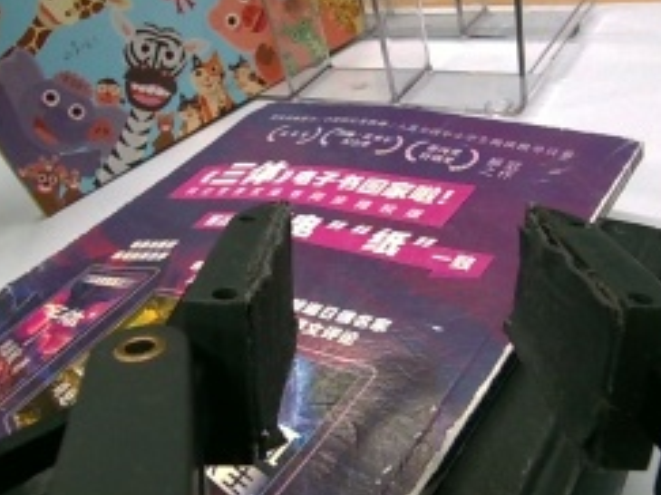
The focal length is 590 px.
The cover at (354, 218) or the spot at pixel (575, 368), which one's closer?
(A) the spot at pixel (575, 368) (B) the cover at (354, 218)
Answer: A
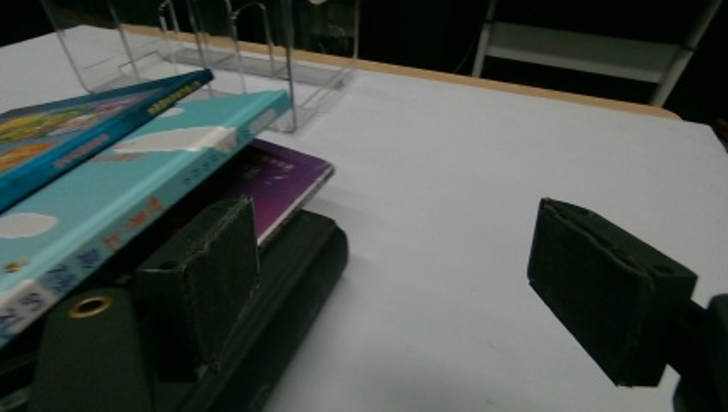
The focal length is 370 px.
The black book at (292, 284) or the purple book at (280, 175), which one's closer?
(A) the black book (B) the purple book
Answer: A
